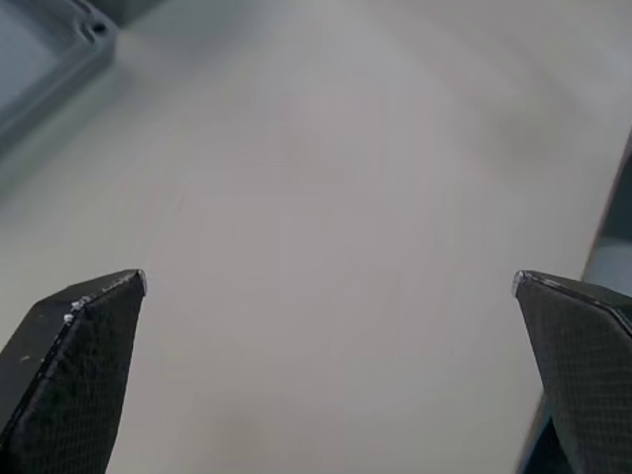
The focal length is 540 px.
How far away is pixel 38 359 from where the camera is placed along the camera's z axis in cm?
6.1

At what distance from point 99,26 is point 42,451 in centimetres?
15.7

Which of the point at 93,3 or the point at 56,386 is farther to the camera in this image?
the point at 93,3

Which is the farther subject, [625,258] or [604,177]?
[625,258]

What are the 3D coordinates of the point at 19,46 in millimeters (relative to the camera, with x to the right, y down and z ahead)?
(-97, -62, 168)

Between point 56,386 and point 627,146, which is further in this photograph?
point 627,146

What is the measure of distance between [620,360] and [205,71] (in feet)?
0.548

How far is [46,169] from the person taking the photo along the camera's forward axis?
160 millimetres

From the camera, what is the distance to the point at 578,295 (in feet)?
0.275

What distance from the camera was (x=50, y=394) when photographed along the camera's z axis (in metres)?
0.060

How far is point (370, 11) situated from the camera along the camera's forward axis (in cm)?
23.8

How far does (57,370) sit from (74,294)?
1.6cm

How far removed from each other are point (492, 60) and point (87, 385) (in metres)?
0.241

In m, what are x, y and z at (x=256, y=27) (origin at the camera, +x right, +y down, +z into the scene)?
(-0.024, -0.083, 0.212)

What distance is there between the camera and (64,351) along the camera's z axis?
6.4 centimetres

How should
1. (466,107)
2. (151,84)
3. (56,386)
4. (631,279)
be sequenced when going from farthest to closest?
(631,279) > (466,107) > (151,84) > (56,386)

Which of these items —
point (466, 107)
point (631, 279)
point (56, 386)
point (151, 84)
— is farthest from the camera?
point (631, 279)

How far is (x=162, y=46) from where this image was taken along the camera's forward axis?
0.634 feet

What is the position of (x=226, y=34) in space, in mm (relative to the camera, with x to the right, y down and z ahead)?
(-35, -78, 206)

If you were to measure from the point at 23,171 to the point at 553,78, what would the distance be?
9.49 inches

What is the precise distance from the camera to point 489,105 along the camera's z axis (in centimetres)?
24.4

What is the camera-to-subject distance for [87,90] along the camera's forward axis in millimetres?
175

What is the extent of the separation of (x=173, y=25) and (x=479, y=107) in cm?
13.4
